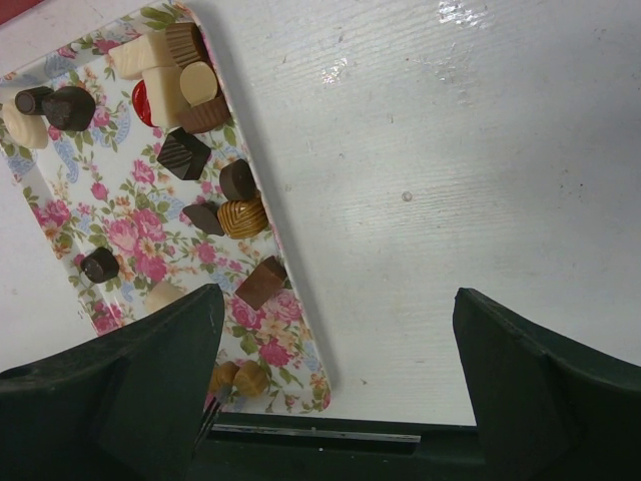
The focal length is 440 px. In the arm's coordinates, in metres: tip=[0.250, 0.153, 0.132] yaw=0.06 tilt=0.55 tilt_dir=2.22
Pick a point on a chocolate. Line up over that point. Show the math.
Chocolate: pixel (262, 285)
Where the gripper would land: (409, 189)
Error right in the picture: about -0.094 m
Error up in the picture: about -0.073 m
Picture right, in the arm's axes = (cos(yaw), sin(yaw)) = (cos(0.06), sin(0.06)) = (0.998, 0.060)
Picture up, in the arm's axes = (-sin(yaw), cos(yaw)) = (-0.060, 0.998)
Move = error right * picture right + error up * picture up = -0.094 * (0.998, 0.060) + (-0.073) * (-0.060, 0.998) = (-0.089, -0.078) m
Goal = tip + move = (0.250, 0.153) + (-0.089, -0.078) = (0.161, 0.075) m
Length of the move = sqrt((-0.089)^2 + (-0.078)^2) = 0.118 m
Lined up before moving (within 0.02 m)? 0.118 >= 0.02, so no
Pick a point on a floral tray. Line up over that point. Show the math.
Floral tray: pixel (106, 199)
Where the gripper would land: (409, 189)
Error right in the picture: about -0.234 m
Error up in the picture: about -0.032 m
Picture right, in the arm's axes = (cos(yaw), sin(yaw)) = (cos(0.06), sin(0.06)) = (0.998, 0.060)
Picture up, in the arm's axes = (-sin(yaw), cos(yaw)) = (-0.060, 0.998)
Move = error right * picture right + error up * picture up = -0.234 * (0.998, 0.060) + (-0.032) * (-0.060, 0.998) = (-0.232, -0.046) m
Goal = tip + move = (0.250, 0.153) + (-0.232, -0.046) = (0.018, 0.107) m
Length of the move = sqrt((-0.232)^2 + (-0.046)^2) = 0.237 m
Lined up before moving (within 0.02 m)? 0.237 >= 0.02, so no
